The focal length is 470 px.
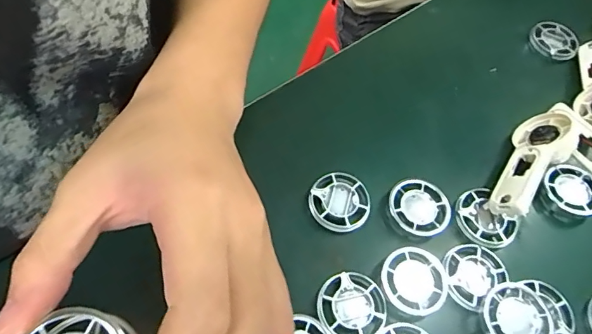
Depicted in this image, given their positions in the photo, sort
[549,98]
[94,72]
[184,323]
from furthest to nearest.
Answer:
[549,98], [94,72], [184,323]

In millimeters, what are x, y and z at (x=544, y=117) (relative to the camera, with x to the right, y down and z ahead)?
(183, -37, 346)

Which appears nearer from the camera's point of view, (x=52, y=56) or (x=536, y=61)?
(x=52, y=56)

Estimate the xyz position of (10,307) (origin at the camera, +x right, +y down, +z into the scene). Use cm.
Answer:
(-9.5, 4.6, 15.6)

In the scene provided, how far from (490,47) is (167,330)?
372 millimetres

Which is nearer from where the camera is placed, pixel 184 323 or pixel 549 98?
pixel 184 323

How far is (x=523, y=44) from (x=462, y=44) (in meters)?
0.058

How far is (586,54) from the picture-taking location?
1.287 ft

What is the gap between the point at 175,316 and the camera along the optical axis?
14.3 cm

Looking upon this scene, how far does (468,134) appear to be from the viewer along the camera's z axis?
0.352 metres

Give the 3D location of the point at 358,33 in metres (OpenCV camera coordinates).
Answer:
(0.093, -0.200, 0.686)

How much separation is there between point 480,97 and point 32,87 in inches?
12.49

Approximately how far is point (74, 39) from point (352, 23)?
1.812 feet

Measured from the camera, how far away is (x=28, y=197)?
24.4 cm

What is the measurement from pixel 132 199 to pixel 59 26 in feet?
0.270

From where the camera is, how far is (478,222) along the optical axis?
308 millimetres

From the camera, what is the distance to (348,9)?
2.302 ft

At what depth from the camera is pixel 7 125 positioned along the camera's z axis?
8.67 inches

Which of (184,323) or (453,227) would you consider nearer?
(184,323)

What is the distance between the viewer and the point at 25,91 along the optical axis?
8.64 inches

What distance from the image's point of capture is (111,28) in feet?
0.685

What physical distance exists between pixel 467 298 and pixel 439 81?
17.5 centimetres

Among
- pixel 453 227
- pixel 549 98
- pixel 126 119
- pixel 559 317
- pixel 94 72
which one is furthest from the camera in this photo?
pixel 549 98
